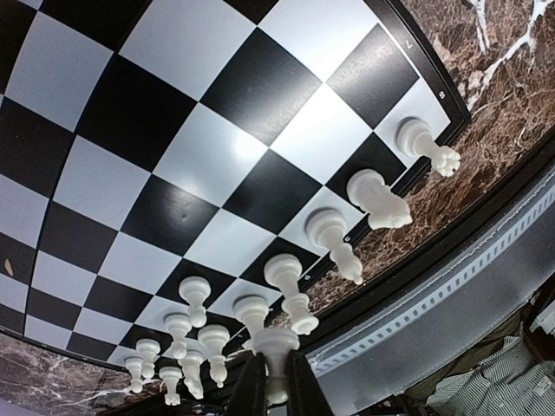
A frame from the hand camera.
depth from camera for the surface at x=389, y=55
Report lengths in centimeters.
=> 9.7cm
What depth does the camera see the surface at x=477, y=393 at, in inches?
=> 23.1in
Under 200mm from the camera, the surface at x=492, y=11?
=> Yes
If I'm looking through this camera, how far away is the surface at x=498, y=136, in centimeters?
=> 15.8cm
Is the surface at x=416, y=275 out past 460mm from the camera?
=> No
